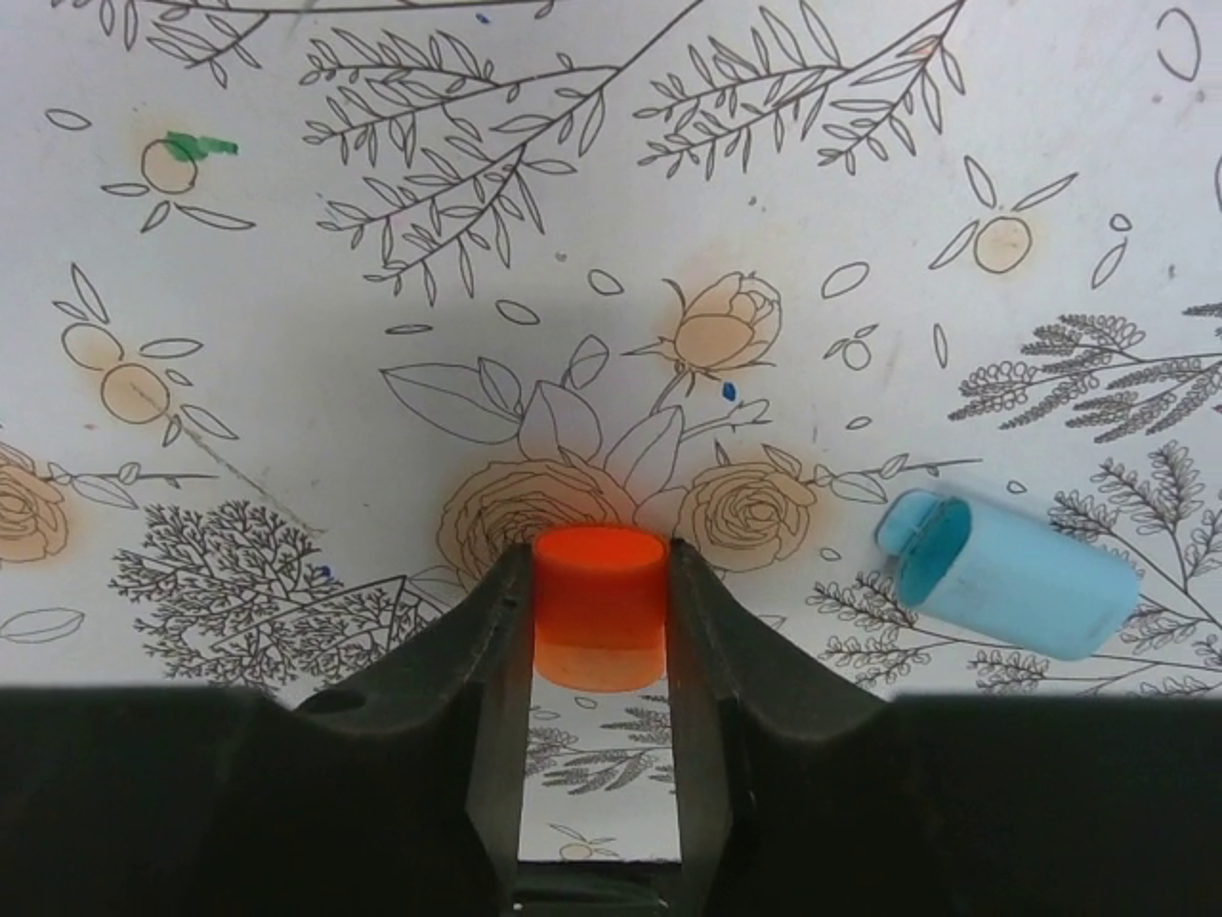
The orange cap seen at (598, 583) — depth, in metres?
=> 0.138 m
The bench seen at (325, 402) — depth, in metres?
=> 0.134 m
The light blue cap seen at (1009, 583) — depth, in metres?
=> 0.132 m
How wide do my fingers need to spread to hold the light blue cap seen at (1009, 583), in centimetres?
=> 2.3 cm
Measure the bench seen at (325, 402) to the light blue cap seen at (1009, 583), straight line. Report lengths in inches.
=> 5.0 in
